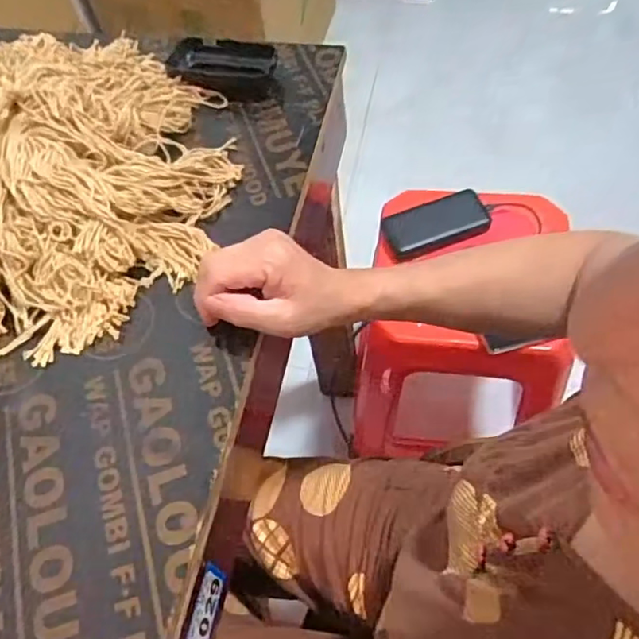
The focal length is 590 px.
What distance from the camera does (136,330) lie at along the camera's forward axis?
464 millimetres

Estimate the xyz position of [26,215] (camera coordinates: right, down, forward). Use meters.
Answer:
(-0.238, -0.084, 0.476)

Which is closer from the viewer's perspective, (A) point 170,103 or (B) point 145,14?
(A) point 170,103

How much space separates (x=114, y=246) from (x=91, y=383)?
0.11m

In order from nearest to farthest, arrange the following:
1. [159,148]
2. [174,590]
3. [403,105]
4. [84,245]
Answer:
[174,590], [84,245], [159,148], [403,105]

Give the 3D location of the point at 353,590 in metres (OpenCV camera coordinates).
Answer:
(0.033, 0.264, 0.570)

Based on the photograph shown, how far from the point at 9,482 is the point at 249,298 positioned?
207 mm

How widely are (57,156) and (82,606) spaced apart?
1.125 ft

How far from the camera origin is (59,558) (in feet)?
1.23

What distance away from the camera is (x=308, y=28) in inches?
75.01

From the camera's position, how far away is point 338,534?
0.58 m

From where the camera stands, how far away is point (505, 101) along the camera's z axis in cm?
216.9

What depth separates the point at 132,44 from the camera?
649mm

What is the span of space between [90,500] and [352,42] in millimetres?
1814

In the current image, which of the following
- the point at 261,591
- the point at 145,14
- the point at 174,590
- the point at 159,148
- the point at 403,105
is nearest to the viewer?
the point at 174,590

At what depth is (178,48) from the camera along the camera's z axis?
609mm

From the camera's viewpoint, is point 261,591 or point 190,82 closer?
point 190,82

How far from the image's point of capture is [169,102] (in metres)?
0.57

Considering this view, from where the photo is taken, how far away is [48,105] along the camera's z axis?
0.51m

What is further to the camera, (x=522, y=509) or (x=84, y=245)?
(x=84, y=245)

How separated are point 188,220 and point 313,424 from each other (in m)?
0.84

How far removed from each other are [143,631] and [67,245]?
29.1 centimetres

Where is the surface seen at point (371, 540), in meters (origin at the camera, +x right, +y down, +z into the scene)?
(0.050, 0.213, 0.566)
